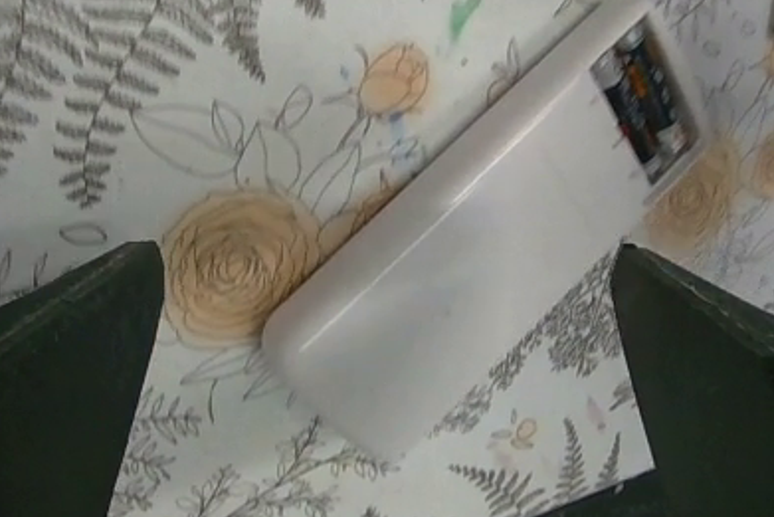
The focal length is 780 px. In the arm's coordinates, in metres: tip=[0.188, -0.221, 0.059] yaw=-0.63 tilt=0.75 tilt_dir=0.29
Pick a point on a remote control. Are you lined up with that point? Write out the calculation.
Remote control: at (462, 272)
Where the gripper would land if it went straight down: (304, 199)
Error right in the picture: about 0.033 m
Error up in the picture: about -0.018 m
Picture right, in the arm's axes = (cos(yaw), sin(yaw)) = (cos(-0.63), sin(-0.63)) = (0.808, -0.589)
Picture up, in the arm's axes = (-sin(yaw), cos(yaw)) = (0.589, 0.808)
Move = error right * picture right + error up * picture up = 0.033 * (0.808, -0.589) + (-0.018) * (0.589, 0.808) = (0.016, -0.034) m
New position = tip + move = (0.188, -0.221) + (0.016, -0.034) = (0.204, -0.255) m
Length of the move = sqrt(0.016^2 + (-0.034)^2) = 0.038 m
Lined up (within 0.02 m)? 0.038 >= 0.02, so no
